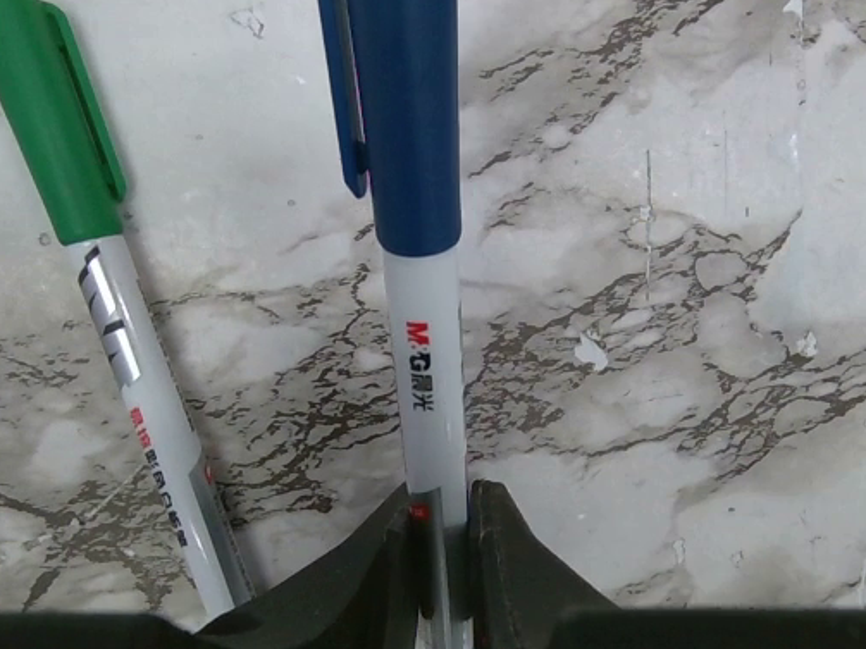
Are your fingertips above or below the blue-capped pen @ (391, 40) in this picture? In the picture, the fingertips are below the blue-capped pen @ (391, 40).
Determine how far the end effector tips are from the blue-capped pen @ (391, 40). 98 mm from the fingertips.
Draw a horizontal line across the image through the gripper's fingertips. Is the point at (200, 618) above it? No.
